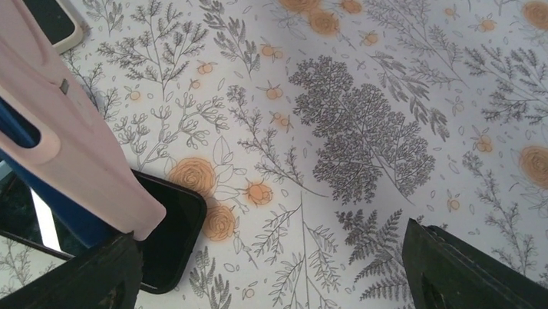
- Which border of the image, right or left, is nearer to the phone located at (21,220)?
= left
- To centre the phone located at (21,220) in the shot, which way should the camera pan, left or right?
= left
